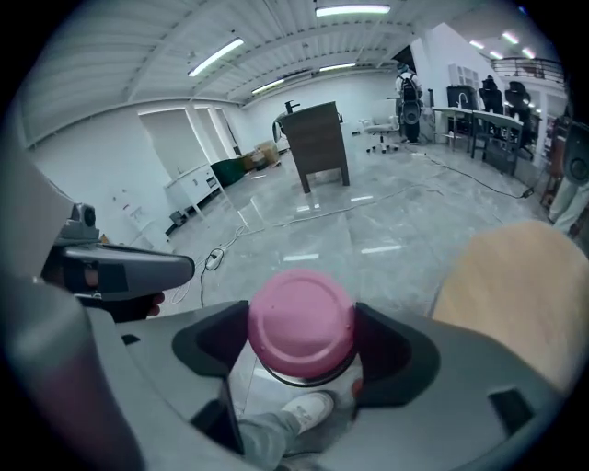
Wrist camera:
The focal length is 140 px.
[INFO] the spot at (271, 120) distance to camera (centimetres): 423
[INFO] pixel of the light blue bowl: not found
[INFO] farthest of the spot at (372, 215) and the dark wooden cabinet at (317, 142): dark wooden cabinet at (317, 142)
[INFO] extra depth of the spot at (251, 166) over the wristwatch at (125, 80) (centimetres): not found
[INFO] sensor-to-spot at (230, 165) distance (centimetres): 286
